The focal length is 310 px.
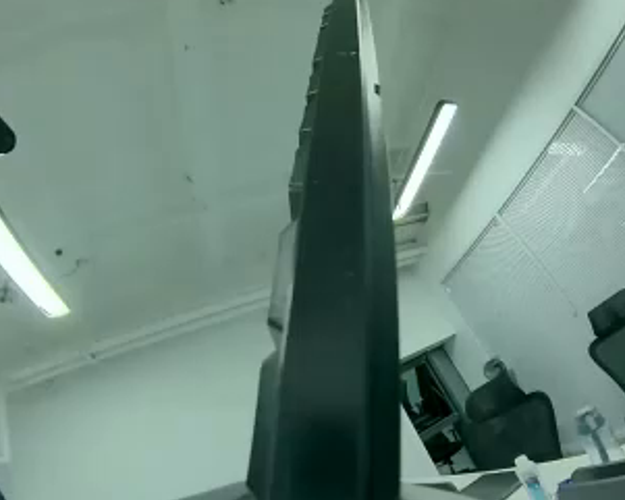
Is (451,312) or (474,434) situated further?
(451,312)

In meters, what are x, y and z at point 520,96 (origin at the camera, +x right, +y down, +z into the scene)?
(1.739, -1.400, 2.378)

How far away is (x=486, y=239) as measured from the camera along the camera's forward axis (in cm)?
293.8

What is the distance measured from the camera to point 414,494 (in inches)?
2.70

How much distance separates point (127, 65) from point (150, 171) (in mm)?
717

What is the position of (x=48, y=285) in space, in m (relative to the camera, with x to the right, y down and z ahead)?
(-1.724, 0.146, 1.707)

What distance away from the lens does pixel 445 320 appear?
346.1 centimetres

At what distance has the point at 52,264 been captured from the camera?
2093 mm

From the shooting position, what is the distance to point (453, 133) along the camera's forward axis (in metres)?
2.976

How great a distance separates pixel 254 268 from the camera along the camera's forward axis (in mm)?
3136

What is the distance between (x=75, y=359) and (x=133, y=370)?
593 millimetres

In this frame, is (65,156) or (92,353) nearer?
(65,156)

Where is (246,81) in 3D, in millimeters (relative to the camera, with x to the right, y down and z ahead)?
(-435, -1132, 2039)

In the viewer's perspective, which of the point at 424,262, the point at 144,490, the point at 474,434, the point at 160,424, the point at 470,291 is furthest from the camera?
the point at 424,262

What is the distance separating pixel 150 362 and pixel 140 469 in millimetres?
1004

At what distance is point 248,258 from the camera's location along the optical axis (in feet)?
9.902

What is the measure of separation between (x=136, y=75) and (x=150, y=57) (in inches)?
5.44

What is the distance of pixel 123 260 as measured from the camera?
94.59 inches

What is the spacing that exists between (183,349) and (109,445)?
44.19 inches

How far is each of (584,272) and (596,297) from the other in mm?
226

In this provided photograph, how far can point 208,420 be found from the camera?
2387 millimetres

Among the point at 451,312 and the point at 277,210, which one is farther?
the point at 451,312

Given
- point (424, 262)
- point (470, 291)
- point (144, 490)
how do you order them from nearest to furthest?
point (144, 490)
point (470, 291)
point (424, 262)
